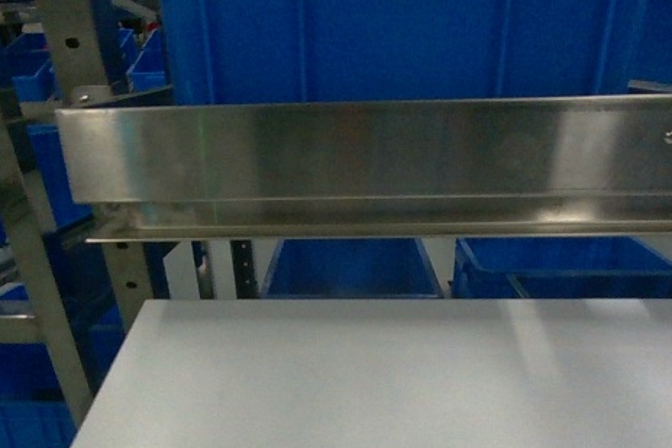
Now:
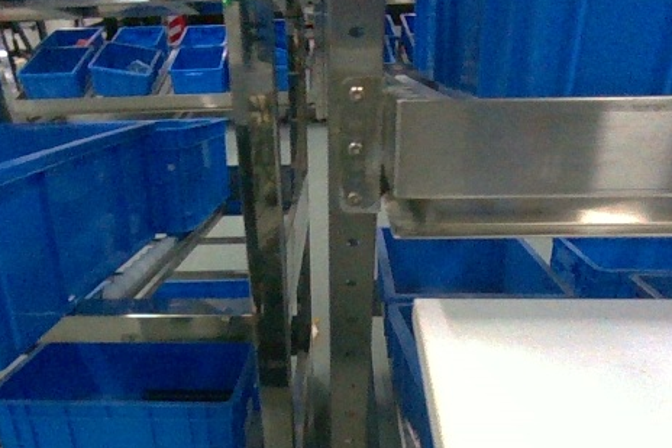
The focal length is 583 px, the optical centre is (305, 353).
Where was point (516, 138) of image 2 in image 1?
[166, 144]
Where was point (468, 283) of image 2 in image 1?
[376, 284]
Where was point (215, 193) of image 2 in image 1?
hidden
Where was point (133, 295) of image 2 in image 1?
out of view
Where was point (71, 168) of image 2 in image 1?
out of view
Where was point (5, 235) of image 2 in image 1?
out of view
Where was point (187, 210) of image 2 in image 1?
hidden
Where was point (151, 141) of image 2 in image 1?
out of view
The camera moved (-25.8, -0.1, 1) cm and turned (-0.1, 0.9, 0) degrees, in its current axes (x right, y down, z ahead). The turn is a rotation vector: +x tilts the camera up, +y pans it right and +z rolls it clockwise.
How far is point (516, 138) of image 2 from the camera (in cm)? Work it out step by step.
In image 1: (166, 144)
Lens distortion: small
With the camera's turn undone = (166, 144) rotated by (0.1, -0.9, 0) degrees = (156, 142)
Shift in x = 156 - 516 = -360 px
Pixels from centre = 156 - 305 = -149 px
Depth = (focal length * move right - pixels from centre * move ahead) / shift = (583 * (-25.8) - (-149) * 1) / (-360) = (-15041.4 - (-149)) / (-360) = -14892.4 / (-360) = 41.4 cm
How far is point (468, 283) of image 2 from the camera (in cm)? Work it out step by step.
In image 1: (376, 284)
Lens distortion: small
With the camera's turn undone = (376, 284) rotated by (0.1, -0.9, 0) degrees = (367, 283)
Shift in x = 367 - 468 = -101 px
Pixels from centre = 367 - 305 = 62 px
Depth = (focal length * move right - pixels from centre * move ahead) / shift = (583 * (-25.8) - 62 * 1) / (-101) = (-15041.4 - 62) / (-101) = -15103.4 / (-101) = 149.5 cm
